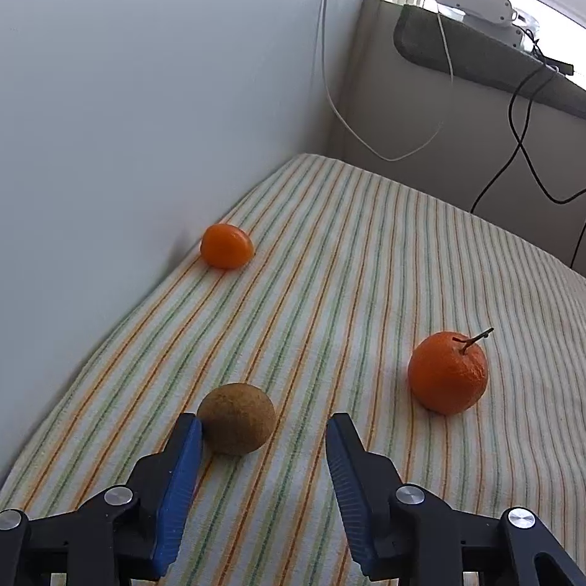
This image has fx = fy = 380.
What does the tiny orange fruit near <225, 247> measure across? approximately 2.8 centimetres
